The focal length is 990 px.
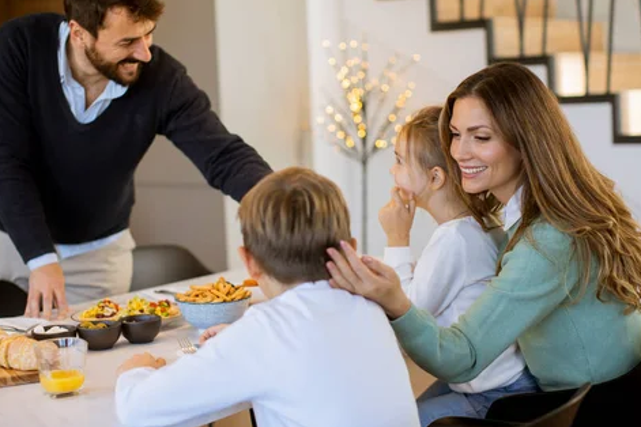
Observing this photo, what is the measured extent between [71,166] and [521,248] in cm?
148

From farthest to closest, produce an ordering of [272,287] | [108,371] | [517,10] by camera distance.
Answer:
[517,10] → [108,371] → [272,287]

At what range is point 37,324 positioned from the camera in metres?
2.26

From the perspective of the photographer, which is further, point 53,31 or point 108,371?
point 53,31

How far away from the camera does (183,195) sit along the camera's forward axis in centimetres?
547

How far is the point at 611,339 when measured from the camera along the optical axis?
78.6 inches

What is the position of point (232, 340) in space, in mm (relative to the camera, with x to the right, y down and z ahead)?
(-139, 201, 1570)

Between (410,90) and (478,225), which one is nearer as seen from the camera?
(478,225)

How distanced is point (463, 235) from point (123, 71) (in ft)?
3.71

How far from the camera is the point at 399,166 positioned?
240 centimetres

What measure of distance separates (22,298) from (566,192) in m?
1.62

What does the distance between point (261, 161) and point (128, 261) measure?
59 centimetres

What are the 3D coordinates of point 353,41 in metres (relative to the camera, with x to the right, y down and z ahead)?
(0.17, -0.91, 5.24)

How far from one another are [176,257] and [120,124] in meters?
0.77

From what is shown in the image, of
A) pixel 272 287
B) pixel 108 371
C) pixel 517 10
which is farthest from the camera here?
pixel 517 10

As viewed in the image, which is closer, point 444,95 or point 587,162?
point 587,162

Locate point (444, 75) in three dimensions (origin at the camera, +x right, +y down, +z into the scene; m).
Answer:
(0.62, -0.69, 4.94)

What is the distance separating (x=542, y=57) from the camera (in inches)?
179

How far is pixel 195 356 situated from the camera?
1.60 meters

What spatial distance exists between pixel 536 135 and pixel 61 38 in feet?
4.95

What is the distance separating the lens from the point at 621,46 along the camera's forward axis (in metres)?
5.60

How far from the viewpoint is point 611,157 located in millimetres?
4412

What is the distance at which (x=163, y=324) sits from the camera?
2356mm
